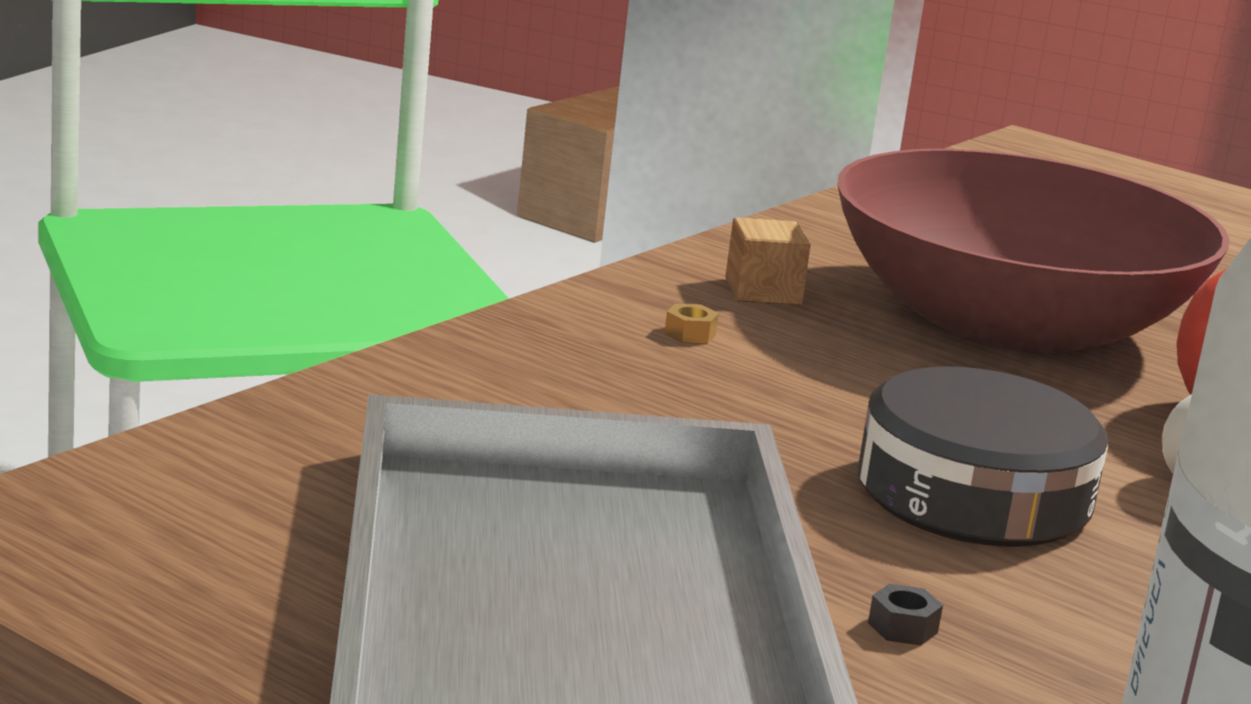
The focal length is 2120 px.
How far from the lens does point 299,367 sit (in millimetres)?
2005

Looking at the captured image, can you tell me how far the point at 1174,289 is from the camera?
2.863ft

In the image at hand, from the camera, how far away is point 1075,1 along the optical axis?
4.180 metres

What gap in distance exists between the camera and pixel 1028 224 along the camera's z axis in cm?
100.1

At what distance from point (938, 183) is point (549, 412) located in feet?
1.081

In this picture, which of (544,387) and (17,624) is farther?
(544,387)

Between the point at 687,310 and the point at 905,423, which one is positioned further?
the point at 687,310

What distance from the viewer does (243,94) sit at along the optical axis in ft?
14.692

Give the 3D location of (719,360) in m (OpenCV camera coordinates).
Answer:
(0.038, 0.003, 0.863)

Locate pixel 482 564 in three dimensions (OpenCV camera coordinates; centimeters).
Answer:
(-4.5, 6.7, 66.9)

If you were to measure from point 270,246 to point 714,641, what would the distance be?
167.2cm

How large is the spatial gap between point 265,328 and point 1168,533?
65.70 inches

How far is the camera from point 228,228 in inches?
90.07

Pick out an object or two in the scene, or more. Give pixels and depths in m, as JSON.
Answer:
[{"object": "cube", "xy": [768, 261], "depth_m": 0.925}, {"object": "can", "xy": [982, 456], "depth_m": 0.716}]

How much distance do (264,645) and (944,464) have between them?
0.242 m

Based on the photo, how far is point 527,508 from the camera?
2.328 ft

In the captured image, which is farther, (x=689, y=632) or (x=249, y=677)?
(x=689, y=632)

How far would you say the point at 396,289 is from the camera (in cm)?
216.8
